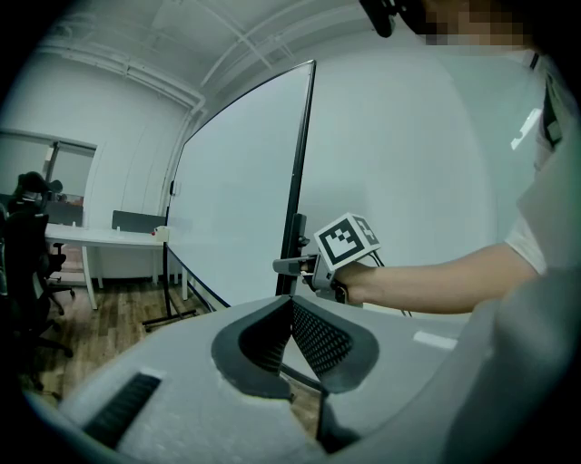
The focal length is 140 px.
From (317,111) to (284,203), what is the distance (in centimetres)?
99.0

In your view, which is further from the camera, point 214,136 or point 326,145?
point 326,145

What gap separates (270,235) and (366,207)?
0.542 metres

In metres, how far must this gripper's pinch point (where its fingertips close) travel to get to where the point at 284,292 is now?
0.194

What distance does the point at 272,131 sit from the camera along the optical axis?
34.5 centimetres

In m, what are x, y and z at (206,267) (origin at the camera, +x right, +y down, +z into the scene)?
(-0.333, 0.145, 0.478)

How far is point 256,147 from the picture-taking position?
375mm

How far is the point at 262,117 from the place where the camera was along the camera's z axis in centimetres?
37.8

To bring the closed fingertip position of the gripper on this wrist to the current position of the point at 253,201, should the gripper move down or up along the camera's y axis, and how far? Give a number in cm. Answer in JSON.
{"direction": "up", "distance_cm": 13.3}

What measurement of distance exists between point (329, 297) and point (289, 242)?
131 mm

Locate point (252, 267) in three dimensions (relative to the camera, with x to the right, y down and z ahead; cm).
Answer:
(-10.0, 9.6, 34.2)

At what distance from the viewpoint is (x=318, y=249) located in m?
0.747

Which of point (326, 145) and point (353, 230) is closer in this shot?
point (353, 230)

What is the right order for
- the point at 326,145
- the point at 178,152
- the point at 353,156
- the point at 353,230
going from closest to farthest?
the point at 353,230
the point at 353,156
the point at 326,145
the point at 178,152

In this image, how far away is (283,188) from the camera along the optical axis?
1.009 feet

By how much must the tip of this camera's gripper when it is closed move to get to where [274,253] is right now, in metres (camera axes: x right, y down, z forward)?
(-0.046, -0.002, 0.197)

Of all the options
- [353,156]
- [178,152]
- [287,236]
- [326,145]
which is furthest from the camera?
[178,152]

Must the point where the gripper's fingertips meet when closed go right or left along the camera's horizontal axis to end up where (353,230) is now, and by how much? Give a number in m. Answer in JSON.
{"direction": "right", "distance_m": 0.081}

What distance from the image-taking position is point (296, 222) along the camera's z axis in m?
0.280

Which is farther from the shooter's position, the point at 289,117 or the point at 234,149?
the point at 234,149

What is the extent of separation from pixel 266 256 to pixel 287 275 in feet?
0.235

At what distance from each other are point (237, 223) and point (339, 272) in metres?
0.310

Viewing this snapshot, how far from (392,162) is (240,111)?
2.515ft

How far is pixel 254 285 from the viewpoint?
33.4 cm

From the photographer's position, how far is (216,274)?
43.7 centimetres

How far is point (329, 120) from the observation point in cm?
76.1

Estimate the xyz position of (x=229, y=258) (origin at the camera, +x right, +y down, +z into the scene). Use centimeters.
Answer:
(-19.3, 8.7, 39.9)
